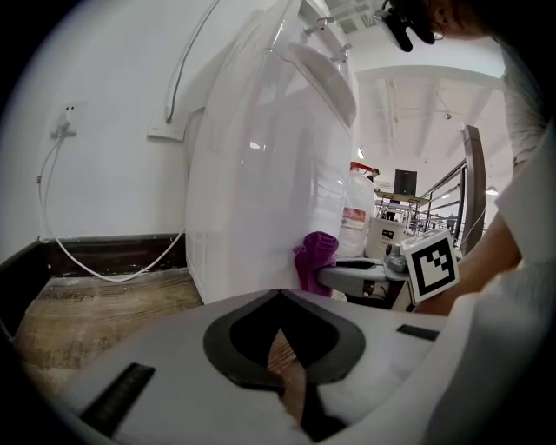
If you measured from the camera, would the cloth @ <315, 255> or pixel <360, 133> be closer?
The cloth @ <315, 255>, by the look of it.
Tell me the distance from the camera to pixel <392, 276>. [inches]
It's roughly 4.6 inches from the lens.
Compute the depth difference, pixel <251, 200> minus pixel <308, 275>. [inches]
Depth difference is -2.5 inches.
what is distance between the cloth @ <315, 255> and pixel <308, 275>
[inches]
They're about 1.4 inches apart.
